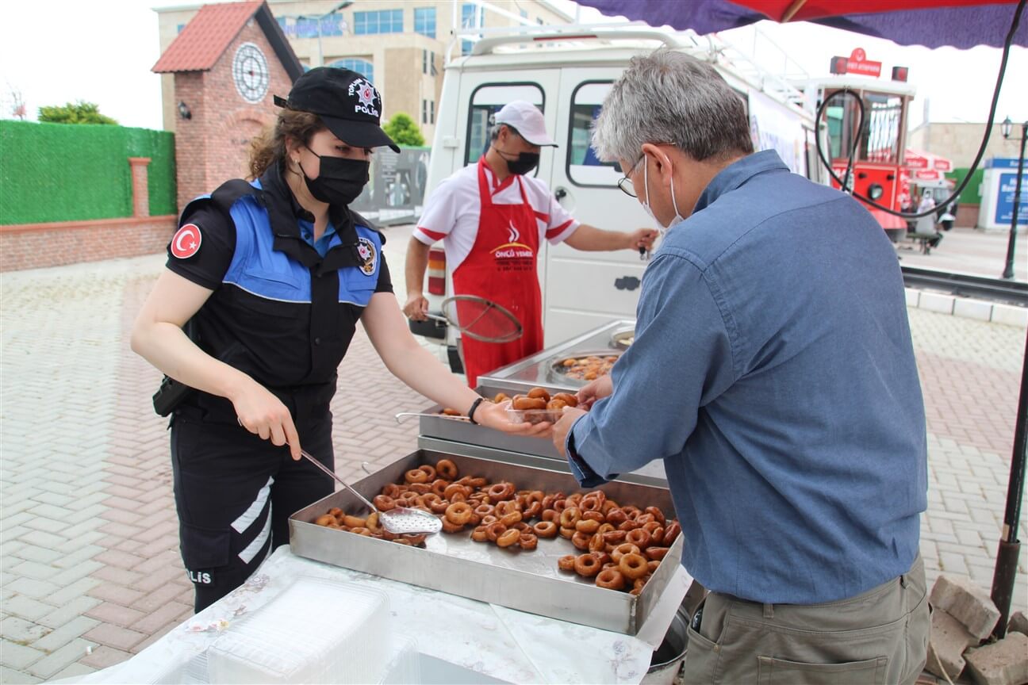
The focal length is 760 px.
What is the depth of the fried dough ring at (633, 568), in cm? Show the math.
Endpoints: (617, 566), (649, 566)
True size ≈ 8.6 cm
Size in the image = 649 - 617 = 32 px
Distance = focal length * true size / size in the image = 760 * 8.6 / 32 = 204.2 cm
